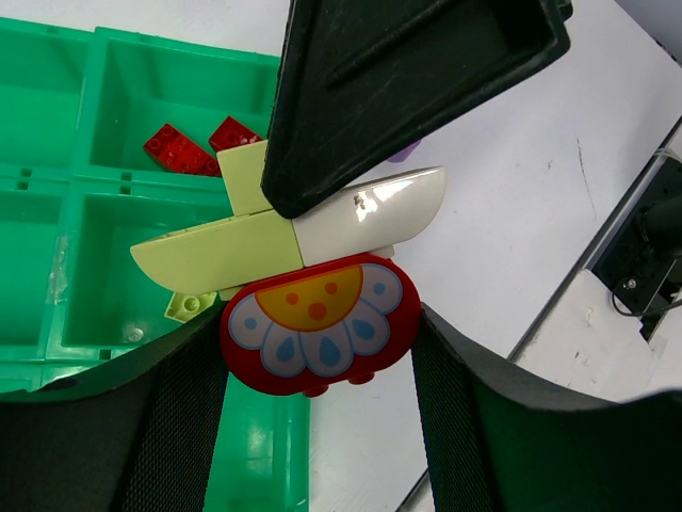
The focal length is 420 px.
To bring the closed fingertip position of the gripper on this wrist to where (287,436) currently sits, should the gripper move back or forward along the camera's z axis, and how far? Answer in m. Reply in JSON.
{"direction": "forward", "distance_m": 0.169}

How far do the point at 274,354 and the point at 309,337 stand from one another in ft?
0.039

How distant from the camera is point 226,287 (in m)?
0.126

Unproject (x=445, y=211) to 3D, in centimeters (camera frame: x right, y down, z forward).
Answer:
(11.1, -4.9, 43.3)

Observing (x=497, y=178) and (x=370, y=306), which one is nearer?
(x=370, y=306)

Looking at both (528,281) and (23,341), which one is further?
(528,281)

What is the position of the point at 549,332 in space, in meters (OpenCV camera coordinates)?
(0.216, 0.076, 0.427)

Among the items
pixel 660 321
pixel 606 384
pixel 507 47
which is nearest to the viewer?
pixel 507 47

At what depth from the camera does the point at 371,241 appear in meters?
0.124

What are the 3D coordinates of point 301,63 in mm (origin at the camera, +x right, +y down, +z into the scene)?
(-9, -46, 99)

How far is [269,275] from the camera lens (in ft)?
0.411

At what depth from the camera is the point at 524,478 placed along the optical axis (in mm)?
62

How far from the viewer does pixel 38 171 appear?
0.926 ft

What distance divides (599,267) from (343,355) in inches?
16.90

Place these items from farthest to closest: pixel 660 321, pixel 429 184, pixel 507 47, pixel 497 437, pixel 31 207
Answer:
pixel 660 321 > pixel 31 207 > pixel 429 184 > pixel 507 47 > pixel 497 437

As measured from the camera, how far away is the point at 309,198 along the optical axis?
0.109 meters

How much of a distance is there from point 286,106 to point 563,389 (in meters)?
0.086

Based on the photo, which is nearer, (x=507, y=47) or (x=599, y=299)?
(x=507, y=47)

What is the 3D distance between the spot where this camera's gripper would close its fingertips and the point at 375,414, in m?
0.263

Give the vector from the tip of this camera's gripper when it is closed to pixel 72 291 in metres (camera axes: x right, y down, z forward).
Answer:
(-0.167, 0.004, 0.120)

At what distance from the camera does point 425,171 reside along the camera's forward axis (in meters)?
0.122

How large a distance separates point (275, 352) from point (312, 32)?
0.286 feet

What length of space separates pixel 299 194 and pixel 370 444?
0.323 meters

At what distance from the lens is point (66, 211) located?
27.7cm

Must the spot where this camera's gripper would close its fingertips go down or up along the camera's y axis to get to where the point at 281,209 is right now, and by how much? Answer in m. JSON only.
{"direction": "up", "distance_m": 0.031}

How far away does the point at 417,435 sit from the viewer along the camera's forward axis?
15.05 inches
